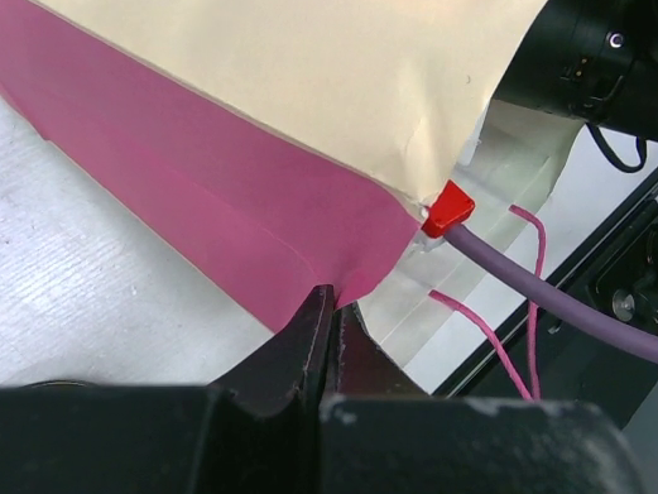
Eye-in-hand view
(1) What depth does the camera see the surface at (19, 238) at, in centimeters? A rough figure will do.
Solution: approx. 28 centimeters
(2) What depth does the camera see the paper bag seen at (329, 49) at, in centimeters? A rough figure will do.
Solution: approx. 12 centimeters
(3) What depth does the camera see the surface at (23, 128) at, in centimeters? A rough figure will do.
Solution: approx. 29 centimeters
(4) What depth does the camera see the surface at (120, 308) at, in centimeters? A rough figure will do.
Solution: approx. 30 centimeters
(5) What depth does the camera see the surface at (481, 42) at, in centimeters? A rough figure will do.
Solution: approx. 11 centimeters
(6) What depth does the camera see the surface at (422, 142) at, in centimeters? A rough figure will do.
Solution: approx. 10 centimeters
(7) How far into the scene is the surface at (214, 230), counting from the camera, in centimeters? A rough figure will do.
Solution: approx. 18 centimeters
(8) Taking 20 centimeters as the threshold, is the surface at (384, 120) beyond it from the camera? (yes/no)
Solution: no
